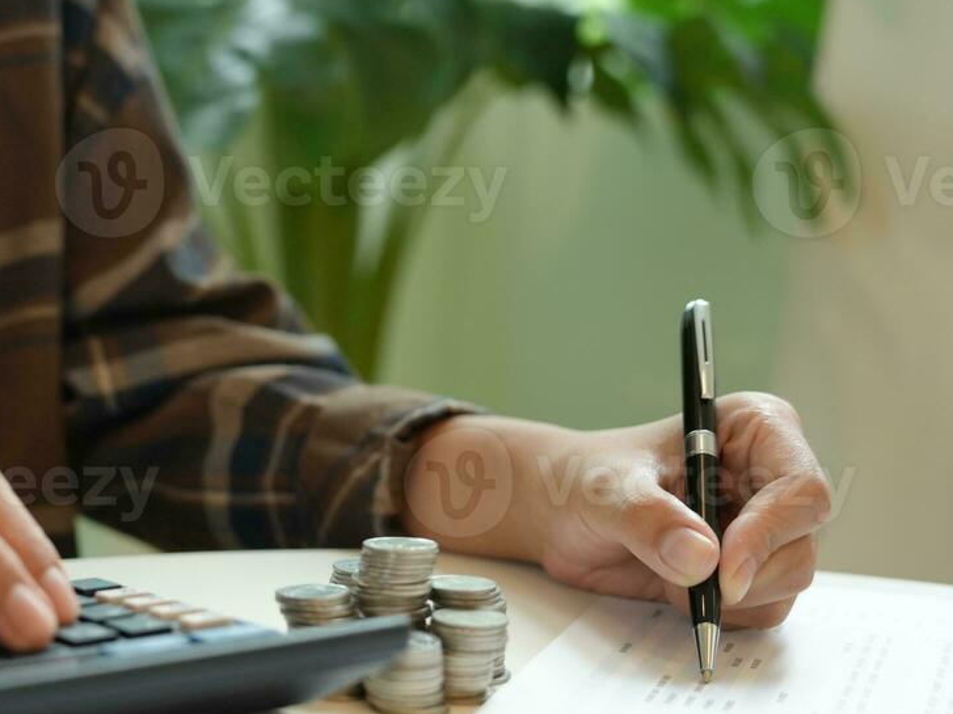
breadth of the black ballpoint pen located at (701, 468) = 12 mm
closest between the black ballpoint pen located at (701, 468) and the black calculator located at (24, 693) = the black calculator
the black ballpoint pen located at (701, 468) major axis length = 128 mm
